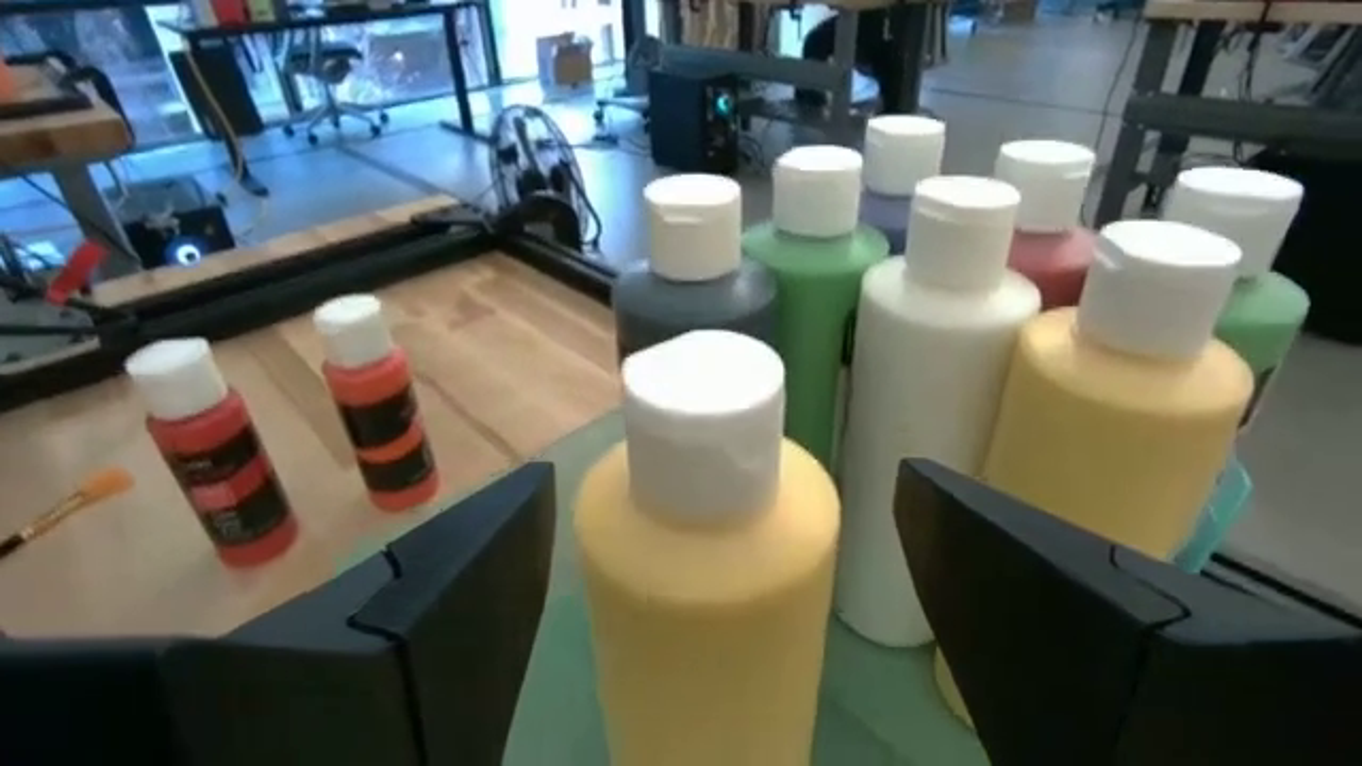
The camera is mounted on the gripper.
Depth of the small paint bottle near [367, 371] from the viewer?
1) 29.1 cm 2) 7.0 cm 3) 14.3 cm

1

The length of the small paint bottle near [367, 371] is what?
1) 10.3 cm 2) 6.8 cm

1

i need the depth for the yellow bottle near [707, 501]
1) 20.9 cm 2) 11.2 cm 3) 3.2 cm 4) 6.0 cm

2

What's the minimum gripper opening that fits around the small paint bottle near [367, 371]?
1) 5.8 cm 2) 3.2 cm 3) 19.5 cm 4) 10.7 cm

2

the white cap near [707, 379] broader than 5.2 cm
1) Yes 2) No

2

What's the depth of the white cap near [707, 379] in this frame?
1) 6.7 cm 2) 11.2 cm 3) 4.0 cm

2

